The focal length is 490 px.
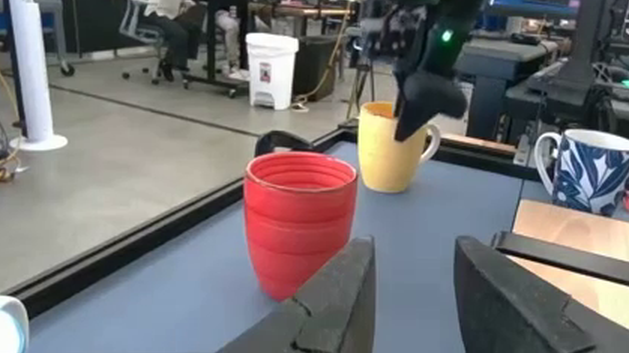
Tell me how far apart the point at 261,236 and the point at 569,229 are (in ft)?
0.989

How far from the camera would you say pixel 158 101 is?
377.0 cm

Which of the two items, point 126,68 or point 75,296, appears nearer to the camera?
point 75,296

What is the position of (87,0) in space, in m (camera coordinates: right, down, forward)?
(-1.912, -1.499, 4.350)

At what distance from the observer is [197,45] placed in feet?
13.765

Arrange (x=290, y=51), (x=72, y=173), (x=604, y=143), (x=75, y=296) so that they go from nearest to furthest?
(x=75, y=296)
(x=604, y=143)
(x=72, y=173)
(x=290, y=51)

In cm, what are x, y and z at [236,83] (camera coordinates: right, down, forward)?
(-62.3, -76.2, 406.5)

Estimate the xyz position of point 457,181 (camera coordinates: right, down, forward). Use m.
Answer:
(0.203, 0.006, 0.672)

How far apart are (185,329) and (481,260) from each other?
32.2 centimetres

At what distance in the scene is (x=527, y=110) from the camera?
1000mm

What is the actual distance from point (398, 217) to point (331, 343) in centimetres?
50.4

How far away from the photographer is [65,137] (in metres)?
2.960

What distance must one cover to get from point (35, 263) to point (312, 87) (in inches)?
103.16

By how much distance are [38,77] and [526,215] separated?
2.868m

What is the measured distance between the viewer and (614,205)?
0.538 m

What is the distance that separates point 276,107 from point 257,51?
0.431 meters

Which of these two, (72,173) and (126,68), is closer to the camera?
(72,173)

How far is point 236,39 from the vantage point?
4205mm

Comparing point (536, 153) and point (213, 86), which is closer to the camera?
point (536, 153)

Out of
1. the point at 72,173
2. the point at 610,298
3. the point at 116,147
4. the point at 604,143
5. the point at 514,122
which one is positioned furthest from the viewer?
the point at 116,147

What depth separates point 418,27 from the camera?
48.4 centimetres

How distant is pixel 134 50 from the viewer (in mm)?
4791

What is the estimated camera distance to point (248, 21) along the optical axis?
12.911 ft
